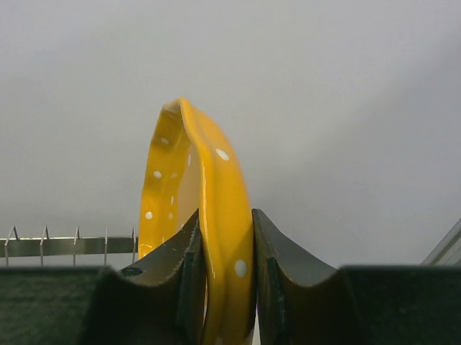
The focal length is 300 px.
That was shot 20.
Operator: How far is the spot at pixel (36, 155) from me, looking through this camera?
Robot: Roughly 41.6cm from the viewpoint.
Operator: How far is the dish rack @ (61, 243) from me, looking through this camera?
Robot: About 32.8cm from the camera.
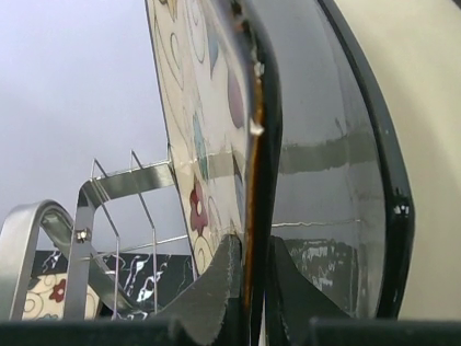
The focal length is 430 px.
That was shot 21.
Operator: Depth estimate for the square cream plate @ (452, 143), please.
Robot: 11.2cm, roughly.
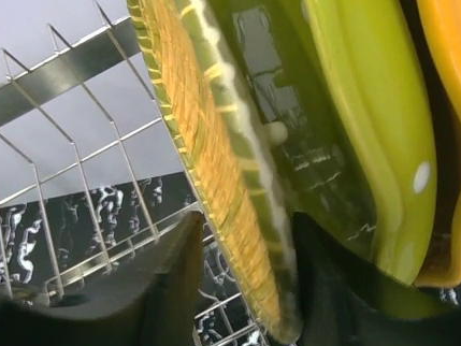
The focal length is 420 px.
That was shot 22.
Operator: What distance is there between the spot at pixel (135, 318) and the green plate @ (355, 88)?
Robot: That's roughly 5.6cm.
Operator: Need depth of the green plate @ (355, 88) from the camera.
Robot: Looks like 8.0cm.
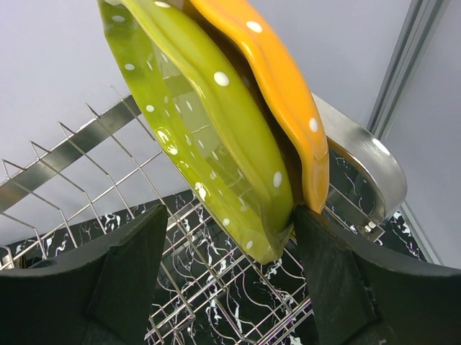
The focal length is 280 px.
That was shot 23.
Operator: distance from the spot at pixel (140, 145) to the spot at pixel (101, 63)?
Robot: 16.8cm or so.
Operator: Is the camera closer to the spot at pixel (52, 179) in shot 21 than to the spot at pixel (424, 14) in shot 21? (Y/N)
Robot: N
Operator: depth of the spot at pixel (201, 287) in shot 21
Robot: 9.6cm from the camera.
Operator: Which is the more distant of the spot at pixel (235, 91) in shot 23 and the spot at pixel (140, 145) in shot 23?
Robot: That's the spot at pixel (140, 145) in shot 23.
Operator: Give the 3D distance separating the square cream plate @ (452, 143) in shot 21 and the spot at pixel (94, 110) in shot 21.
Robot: approx 48.5cm
